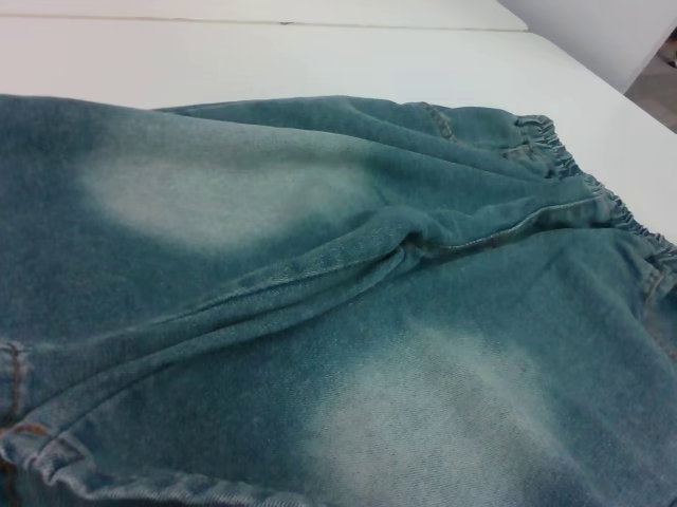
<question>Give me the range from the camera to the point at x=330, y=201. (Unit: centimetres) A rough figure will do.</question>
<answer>39 cm</answer>
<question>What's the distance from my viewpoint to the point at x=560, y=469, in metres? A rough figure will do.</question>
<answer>0.31 m</answer>
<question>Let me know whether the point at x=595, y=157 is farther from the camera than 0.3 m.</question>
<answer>Yes</answer>
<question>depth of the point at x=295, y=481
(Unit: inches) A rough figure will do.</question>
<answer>10 in</answer>
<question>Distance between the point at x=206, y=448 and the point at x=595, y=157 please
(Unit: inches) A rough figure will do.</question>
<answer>21 in</answer>
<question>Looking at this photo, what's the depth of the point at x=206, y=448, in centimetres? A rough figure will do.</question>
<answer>25 cm</answer>
